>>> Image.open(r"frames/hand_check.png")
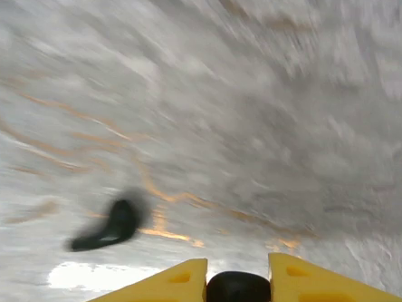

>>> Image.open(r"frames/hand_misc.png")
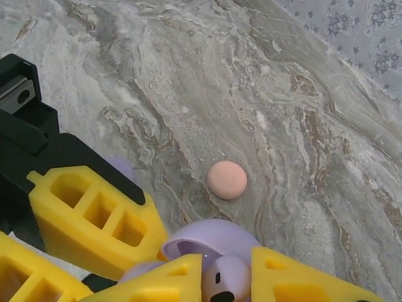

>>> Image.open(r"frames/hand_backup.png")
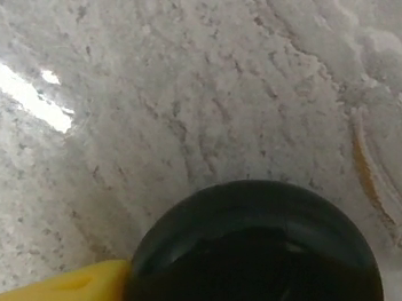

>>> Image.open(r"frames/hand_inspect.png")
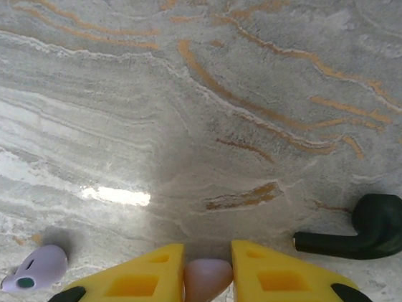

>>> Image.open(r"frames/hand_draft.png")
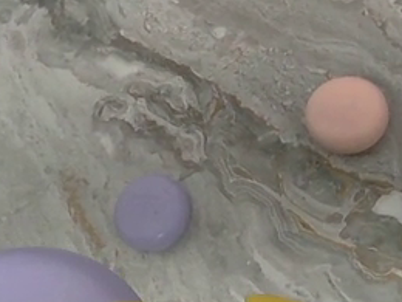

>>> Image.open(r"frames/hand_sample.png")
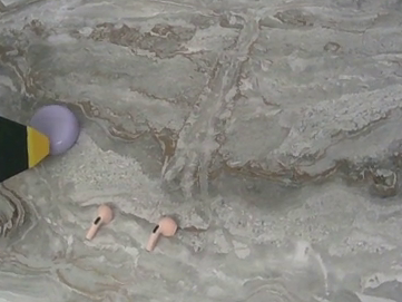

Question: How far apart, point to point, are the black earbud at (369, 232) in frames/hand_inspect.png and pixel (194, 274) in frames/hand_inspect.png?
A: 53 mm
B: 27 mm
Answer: A

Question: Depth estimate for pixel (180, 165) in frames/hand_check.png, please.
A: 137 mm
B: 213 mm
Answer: A

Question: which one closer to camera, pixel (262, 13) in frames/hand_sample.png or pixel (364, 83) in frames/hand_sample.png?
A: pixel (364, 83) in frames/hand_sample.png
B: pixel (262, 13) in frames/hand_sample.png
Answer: A

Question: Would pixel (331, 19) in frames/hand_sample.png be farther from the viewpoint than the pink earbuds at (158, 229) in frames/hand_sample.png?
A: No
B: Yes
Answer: B

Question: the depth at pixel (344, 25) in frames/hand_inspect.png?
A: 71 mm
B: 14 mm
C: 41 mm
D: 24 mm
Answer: A

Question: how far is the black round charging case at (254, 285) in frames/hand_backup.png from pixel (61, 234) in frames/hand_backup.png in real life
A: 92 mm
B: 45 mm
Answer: B

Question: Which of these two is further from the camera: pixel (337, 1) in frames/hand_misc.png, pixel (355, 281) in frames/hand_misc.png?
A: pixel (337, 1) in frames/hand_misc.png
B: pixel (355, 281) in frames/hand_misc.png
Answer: A

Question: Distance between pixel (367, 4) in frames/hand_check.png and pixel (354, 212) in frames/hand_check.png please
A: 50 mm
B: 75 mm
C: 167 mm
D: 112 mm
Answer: B

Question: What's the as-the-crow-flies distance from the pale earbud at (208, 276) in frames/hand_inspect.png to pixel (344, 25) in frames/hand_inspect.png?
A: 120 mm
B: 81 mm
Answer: B

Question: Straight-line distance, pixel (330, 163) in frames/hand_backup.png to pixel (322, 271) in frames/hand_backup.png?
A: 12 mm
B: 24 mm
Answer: B

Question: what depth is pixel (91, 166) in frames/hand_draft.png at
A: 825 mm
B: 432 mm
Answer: B

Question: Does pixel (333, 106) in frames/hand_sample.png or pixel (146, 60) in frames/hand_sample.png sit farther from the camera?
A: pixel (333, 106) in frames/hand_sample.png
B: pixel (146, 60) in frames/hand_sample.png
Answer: B

